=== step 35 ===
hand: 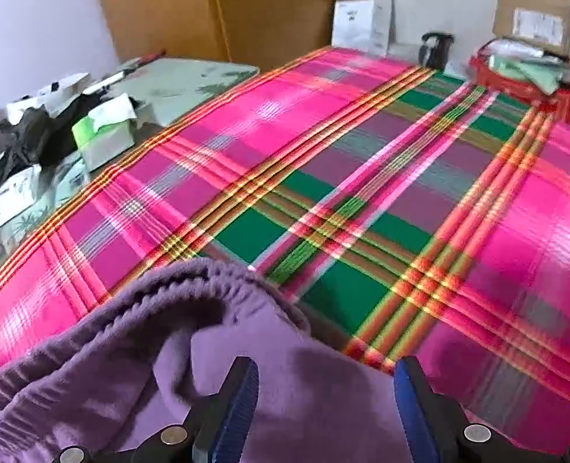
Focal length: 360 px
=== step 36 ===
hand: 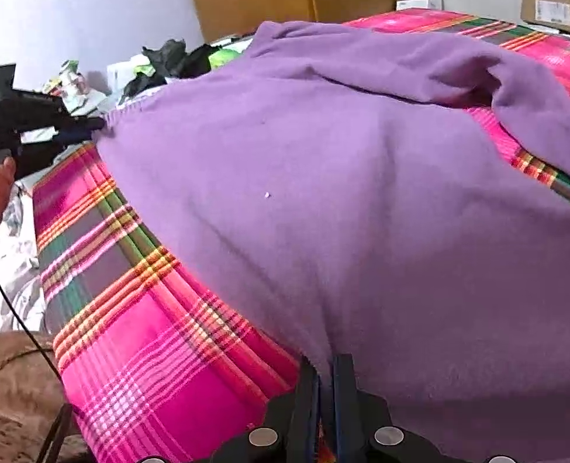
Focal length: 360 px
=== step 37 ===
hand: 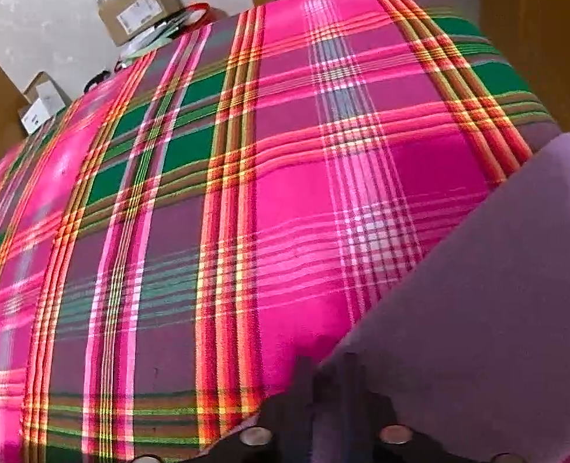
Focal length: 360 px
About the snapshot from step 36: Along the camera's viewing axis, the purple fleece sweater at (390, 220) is 0.171 metres out.
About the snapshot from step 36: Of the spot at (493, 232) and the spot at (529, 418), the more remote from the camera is the spot at (493, 232).
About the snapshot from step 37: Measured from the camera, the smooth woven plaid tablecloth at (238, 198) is 0.191 metres away.
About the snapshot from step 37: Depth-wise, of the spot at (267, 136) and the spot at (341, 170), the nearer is the spot at (341, 170).
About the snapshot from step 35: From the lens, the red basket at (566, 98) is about 0.575 metres away.
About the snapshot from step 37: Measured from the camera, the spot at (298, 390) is 0.096 metres away.
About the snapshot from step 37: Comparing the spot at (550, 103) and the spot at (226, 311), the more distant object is the spot at (550, 103).
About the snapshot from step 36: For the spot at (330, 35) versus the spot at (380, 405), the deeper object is the spot at (330, 35).
